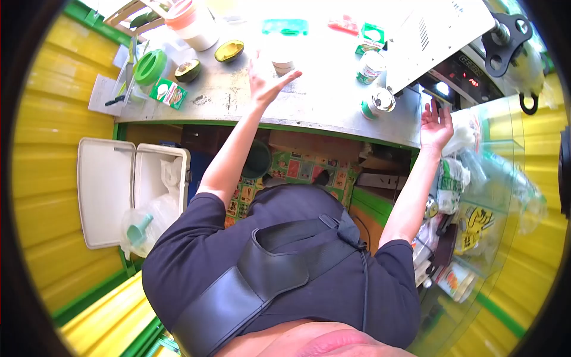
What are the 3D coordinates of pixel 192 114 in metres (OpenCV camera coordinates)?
(-0.336, -0.193, 0.526)

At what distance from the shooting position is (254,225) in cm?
25.8

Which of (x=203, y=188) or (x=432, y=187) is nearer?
(x=203, y=188)

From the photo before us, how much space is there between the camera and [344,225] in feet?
0.89

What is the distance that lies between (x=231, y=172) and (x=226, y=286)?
0.27 meters

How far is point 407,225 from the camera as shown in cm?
35.1

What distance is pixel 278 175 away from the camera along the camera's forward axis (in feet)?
4.71

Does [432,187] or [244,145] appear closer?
[244,145]

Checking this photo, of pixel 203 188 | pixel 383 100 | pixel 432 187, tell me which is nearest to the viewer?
pixel 203 188

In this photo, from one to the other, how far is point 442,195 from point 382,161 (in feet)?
2.22

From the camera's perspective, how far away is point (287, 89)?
1.701 feet

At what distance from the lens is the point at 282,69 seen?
44.5cm

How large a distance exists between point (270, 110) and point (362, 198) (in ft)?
2.79

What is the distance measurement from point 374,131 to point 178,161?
780mm

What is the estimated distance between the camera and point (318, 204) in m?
0.39

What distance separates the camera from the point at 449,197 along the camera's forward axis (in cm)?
45.3

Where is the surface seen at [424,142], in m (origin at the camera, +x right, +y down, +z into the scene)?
(0.331, -0.078, 0.374)

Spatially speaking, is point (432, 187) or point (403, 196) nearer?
point (403, 196)

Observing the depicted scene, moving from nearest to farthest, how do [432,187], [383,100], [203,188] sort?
1. [203,188]
2. [383,100]
3. [432,187]

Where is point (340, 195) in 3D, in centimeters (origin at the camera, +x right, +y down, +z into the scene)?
(36.5, 18.2, 139.4)

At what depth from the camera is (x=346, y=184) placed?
4.626 ft

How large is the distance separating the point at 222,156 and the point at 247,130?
8.1 centimetres

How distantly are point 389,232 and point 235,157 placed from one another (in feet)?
1.31
